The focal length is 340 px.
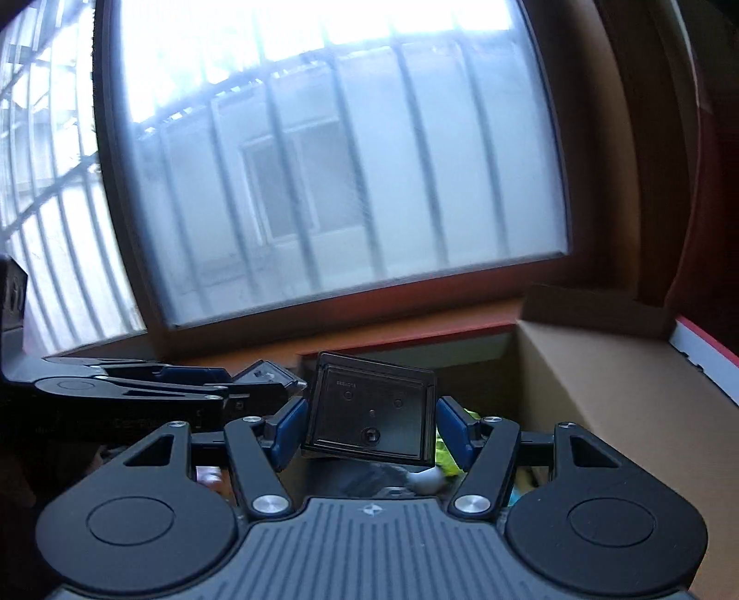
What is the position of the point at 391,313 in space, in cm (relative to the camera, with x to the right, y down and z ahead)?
(2.5, -1.2, 48.1)

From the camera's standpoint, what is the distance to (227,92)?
474mm

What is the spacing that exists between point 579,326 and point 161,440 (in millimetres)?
378

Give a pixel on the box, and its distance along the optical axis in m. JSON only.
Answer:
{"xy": [599, 369], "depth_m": 0.254}

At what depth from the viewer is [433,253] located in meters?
0.59

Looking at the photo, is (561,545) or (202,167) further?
(202,167)

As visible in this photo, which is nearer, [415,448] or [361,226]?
[415,448]

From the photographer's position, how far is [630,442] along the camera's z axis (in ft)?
0.54

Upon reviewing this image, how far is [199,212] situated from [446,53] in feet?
1.76

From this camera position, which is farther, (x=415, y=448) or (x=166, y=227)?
(x=166, y=227)

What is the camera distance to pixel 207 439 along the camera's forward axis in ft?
0.27

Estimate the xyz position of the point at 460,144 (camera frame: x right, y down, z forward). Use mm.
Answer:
(150, -306, 522)

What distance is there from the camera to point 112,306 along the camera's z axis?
64.4cm

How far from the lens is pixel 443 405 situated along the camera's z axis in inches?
4.70

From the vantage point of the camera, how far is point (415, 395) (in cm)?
13.1

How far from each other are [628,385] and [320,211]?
52.4 centimetres

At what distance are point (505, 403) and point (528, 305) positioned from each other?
110mm

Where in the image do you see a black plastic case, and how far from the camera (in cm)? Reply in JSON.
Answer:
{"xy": [369, 410], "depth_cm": 12.5}

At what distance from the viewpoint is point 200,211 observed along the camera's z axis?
1.861 ft
